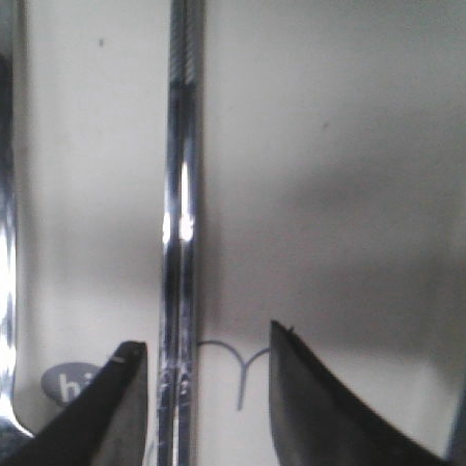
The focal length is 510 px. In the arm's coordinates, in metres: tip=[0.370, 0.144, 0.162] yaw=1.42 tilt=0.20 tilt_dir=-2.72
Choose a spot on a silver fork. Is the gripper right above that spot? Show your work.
Silver fork: at (2, 435)
Going straight down, the gripper lands at: (228, 312)
Gap right in the picture ≈ -0.068 m
Gap up in the picture ≈ -0.035 m
Picture right, in the arm's axes = (cos(yaw), sin(yaw)) = (cos(1.42), sin(1.42)) = (0.150, 0.989)
Picture up, in the arm's axes = (-sin(yaw), cos(yaw)) = (-0.989, 0.150)
Move = gap right · picture right + gap up · picture up = -0.068 · (0.150, 0.989) + (-0.035) · (-0.989, 0.150) = (0.024, -0.073) m
Target = tip + move = (0.370, 0.144) + (0.024, -0.073) = (0.394, 0.071) m
Distance to move = √(0.024² + (-0.073)²) = 0.077 m
Lined up (within 0.02 m)? 0.077 ≥ 0.02, so no
